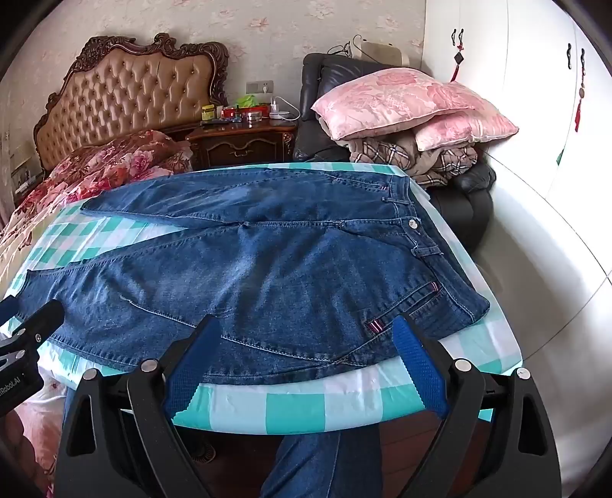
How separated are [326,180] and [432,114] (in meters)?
0.517

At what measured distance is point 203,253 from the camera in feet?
1.092

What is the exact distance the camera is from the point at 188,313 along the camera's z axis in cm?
25.6

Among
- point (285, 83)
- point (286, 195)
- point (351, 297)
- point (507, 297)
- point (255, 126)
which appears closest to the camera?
point (351, 297)

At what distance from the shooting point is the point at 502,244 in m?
0.781

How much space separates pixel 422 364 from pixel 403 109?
0.811 metres

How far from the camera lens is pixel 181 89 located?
40.98 inches

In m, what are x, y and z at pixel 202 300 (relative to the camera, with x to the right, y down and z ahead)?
(-0.130, 0.057, 0.271)

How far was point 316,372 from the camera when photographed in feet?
0.688

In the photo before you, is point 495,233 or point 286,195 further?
point 495,233

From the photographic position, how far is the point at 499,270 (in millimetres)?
802

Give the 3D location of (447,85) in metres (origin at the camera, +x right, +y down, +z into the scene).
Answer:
(0.662, -0.799, 0.755)

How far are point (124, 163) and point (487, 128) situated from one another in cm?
155.2

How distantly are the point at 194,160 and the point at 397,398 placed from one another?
4.200ft

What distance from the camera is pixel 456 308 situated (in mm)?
253

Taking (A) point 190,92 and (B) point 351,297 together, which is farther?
(A) point 190,92

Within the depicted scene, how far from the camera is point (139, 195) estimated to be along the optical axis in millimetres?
478

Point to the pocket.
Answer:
[402, 310]
